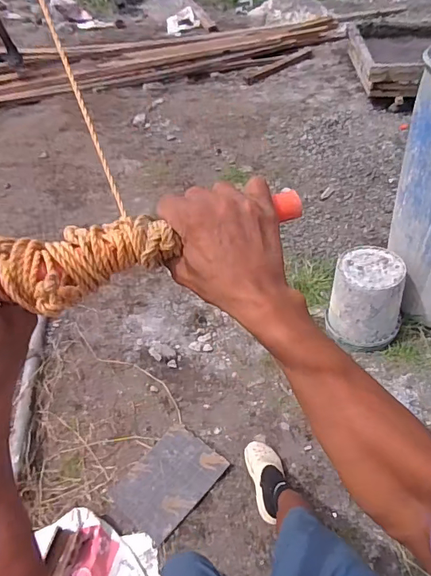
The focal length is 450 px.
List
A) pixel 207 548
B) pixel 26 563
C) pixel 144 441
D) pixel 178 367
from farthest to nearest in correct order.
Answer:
1. pixel 178 367
2. pixel 144 441
3. pixel 207 548
4. pixel 26 563

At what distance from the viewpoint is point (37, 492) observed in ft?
4.72

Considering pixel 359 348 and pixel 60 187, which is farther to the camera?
pixel 60 187

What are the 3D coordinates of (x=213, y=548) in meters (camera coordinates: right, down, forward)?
(-0.001, 0.762, 1.254)

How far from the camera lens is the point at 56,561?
1.23 meters

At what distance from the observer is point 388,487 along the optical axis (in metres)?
0.32

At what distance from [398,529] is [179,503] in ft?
3.84

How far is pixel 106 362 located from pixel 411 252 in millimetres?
1220

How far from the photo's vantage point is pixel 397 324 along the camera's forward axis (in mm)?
1673

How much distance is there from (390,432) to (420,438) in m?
0.02

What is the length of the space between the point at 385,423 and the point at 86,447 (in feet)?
4.66

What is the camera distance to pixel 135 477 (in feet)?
4.74

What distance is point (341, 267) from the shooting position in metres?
1.61

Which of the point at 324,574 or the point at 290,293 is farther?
the point at 324,574

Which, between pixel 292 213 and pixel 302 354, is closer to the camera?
pixel 302 354

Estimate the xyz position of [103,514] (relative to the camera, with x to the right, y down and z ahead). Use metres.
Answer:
(-0.339, 0.708, 1.396)

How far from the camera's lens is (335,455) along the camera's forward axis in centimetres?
34.0

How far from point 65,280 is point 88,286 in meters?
0.02

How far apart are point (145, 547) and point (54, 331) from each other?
0.93 meters

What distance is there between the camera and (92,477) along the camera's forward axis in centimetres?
147.9

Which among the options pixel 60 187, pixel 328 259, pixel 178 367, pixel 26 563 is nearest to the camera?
pixel 26 563

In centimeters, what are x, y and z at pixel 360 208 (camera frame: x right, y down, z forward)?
(80.9, -42.8, 241.5)

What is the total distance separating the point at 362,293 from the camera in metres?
1.53
